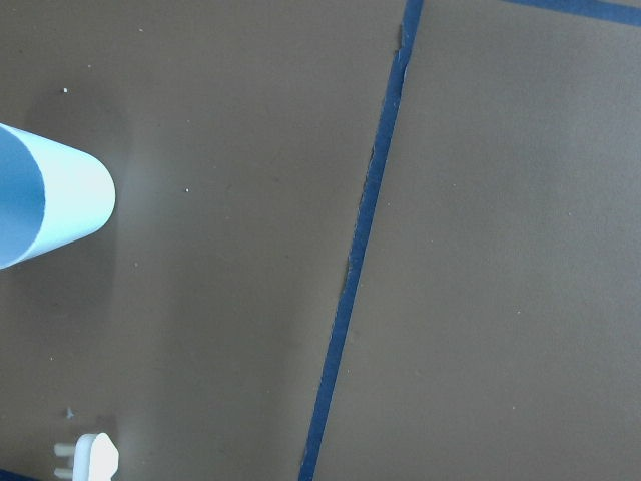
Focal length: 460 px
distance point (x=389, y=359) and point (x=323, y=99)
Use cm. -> 17.4
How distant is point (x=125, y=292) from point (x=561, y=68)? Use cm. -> 31.6
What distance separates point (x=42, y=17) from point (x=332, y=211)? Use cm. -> 23.2
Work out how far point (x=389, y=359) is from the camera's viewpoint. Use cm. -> 30.6
